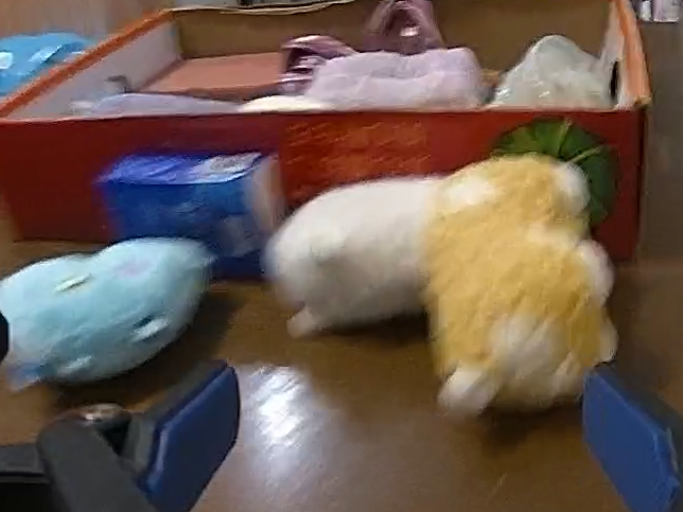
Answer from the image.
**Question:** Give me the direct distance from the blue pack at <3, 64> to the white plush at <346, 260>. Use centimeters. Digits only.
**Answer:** 39.5

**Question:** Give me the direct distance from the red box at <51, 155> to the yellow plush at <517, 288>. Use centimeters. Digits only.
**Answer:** 24.2

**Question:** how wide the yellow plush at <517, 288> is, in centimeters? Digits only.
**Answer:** 6.0

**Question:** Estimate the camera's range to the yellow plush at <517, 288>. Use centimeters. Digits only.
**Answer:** 22.9

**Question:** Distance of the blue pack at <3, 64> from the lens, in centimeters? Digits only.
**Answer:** 52.4

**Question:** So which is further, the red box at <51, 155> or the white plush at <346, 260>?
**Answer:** red box

